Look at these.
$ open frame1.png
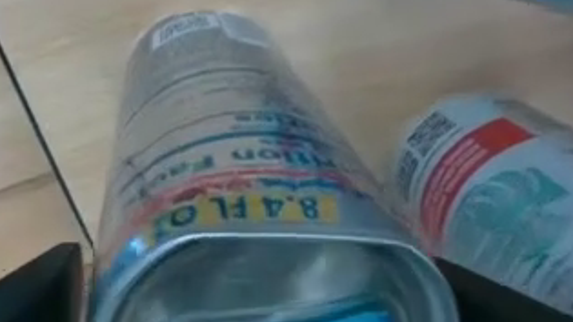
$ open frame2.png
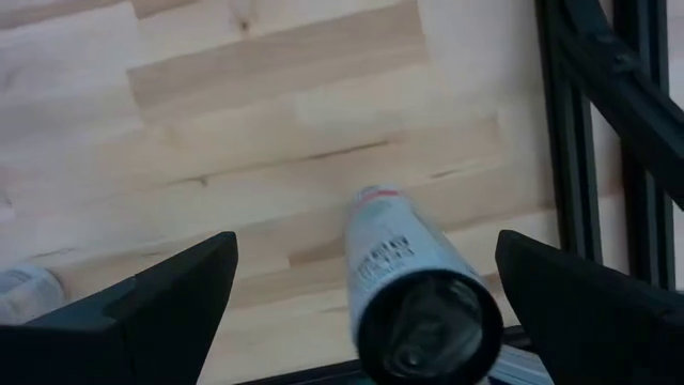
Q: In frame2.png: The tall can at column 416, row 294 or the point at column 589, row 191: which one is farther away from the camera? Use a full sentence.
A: In terms of distance to the camera, between the tall can at column 416, row 294 and the point at column 589, row 191 the larger belongs to the point at column 589, row 191.
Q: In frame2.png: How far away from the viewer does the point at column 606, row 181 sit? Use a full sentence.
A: In camera coordinates, the point at column 606, row 181 has a depth of 27.1 cm.
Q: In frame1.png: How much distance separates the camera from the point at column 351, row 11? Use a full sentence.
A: The depth of the point at column 351, row 11 is 19.8 cm.
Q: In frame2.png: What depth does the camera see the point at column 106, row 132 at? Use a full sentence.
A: Along the camera's viewing axis, the point at column 106, row 132 is 26.1 cm out.
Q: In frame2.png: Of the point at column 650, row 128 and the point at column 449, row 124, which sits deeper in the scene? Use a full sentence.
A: Ranking the point at column 650, row 128 and the point at column 449, row 124 by depth, the farther comes out as the point at column 449, row 124.
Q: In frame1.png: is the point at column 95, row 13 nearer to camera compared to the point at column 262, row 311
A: no
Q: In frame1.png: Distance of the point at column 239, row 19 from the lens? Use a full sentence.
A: The point at column 239, row 19 lies at roughly 18.2 cm from the camera.
